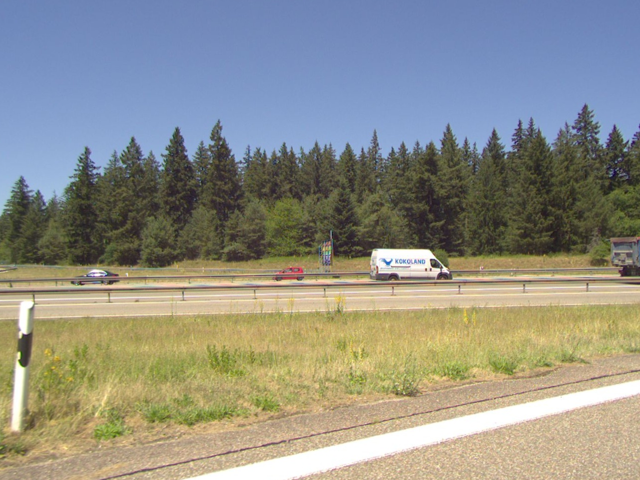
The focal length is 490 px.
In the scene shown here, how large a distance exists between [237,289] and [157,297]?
6314 mm

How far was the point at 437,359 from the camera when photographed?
6.87m

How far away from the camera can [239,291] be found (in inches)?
1247

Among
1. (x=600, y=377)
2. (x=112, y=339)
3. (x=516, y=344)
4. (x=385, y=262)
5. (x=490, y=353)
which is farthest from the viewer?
(x=385, y=262)

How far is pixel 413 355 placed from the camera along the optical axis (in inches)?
245

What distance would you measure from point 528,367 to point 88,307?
19873 millimetres

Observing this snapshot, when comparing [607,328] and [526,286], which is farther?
[526,286]

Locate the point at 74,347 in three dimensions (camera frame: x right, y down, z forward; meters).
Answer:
(-4.07, 1.71, 7.89)

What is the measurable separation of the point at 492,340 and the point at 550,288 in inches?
1048

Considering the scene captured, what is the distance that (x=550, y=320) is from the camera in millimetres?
11358

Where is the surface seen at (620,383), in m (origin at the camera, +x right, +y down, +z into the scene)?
(3.47, 1.61, 5.89)

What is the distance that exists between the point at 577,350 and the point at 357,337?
11.1 feet

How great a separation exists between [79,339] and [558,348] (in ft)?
26.9

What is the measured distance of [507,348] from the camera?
313 inches

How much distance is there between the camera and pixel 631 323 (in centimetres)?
1080

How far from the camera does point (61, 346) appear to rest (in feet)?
25.4

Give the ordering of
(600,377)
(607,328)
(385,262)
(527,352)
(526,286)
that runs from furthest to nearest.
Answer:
(385,262) → (526,286) → (607,328) → (527,352) → (600,377)

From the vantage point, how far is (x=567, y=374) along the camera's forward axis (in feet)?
20.9

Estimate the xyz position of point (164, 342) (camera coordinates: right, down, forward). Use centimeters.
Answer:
(-292, 185, 903)

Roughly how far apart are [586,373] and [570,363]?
0.74 m

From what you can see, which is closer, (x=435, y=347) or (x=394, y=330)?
(x=435, y=347)

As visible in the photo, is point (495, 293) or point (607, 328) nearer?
point (607, 328)

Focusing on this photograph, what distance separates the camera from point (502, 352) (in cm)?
770
